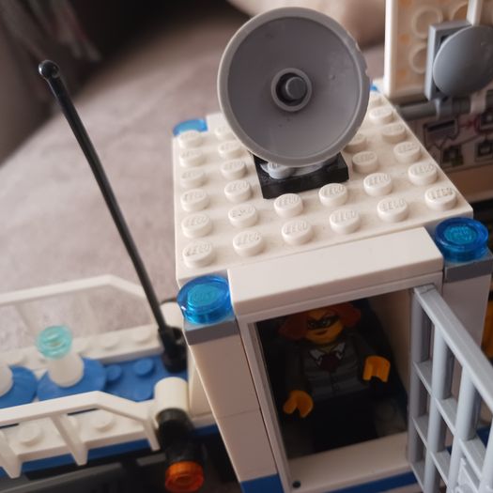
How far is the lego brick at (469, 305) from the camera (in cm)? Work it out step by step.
Edges: (489, 274), (479, 346)
Physical size ≈ 1.3 cm
Apparent size = √((489 - 479)² + (346 - 274)²) = 73 px
Focal length ≈ 510 px
Depth = focal length · physical size / apparent size = 510 · 1.3 / 73 = 9.1 cm
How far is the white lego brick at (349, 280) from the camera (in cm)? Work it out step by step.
Edges: (231, 298), (441, 254)
Physical size ≈ 3.3 cm
Apparent size = √((441 - 231)² + (298 - 254)²) = 215 px
Depth = focal length · physical size / apparent size = 510 · 3.3 / 215 = 7.8 cm
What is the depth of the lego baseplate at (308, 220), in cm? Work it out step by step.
Edges: (176, 279), (471, 208)
Physical size ≈ 5.9 cm
Apparent size = √((471 - 176)² + (279 - 208)²) = 303 px
Depth = focal length · physical size / apparent size = 510 · 5.9 / 303 = 9.9 cm
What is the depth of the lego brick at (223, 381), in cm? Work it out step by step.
Edges: (213, 339), (235, 415)
Physical size ≈ 1.3 cm
Apparent size = √((235 - 213)² + (415 - 339)²) = 79 px
Depth = focal length · physical size / apparent size = 510 · 1.3 / 79 = 8.4 cm
